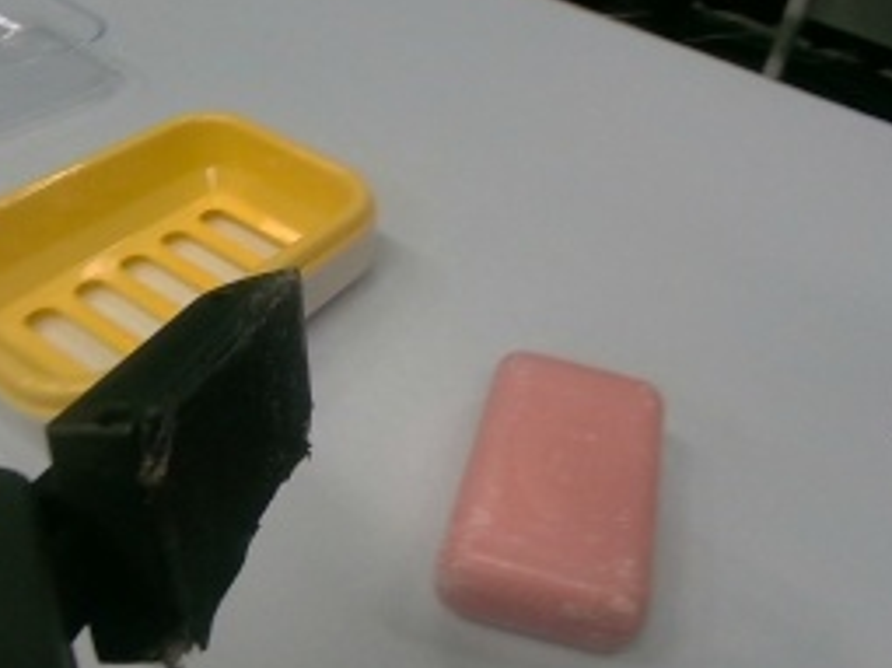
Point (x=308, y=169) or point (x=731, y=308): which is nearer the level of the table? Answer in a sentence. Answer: The one that's lower is point (x=731, y=308).
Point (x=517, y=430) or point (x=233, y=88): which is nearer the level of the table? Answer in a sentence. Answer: The one that's lower is point (x=233, y=88).
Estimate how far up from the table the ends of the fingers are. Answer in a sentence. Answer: To bring its tips level with the table, the hand must descend 12.0 cm.
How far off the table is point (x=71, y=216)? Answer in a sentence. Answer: Point (x=71, y=216) is 2.4 cm above the table.
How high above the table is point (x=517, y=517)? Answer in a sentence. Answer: Relative to the table, the height of point (x=517, y=517) is 2.9 cm.
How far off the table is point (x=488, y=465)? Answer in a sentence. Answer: Relative to the table, the height of point (x=488, y=465) is 2.8 cm.
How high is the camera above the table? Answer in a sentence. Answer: The lens's height over the table is 19.7 cm.
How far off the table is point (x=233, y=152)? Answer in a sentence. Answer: Relative to the table, the height of point (x=233, y=152) is 2.7 cm.
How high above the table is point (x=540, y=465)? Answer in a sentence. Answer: Measured up from the table, point (x=540, y=465) is at 2.9 cm.
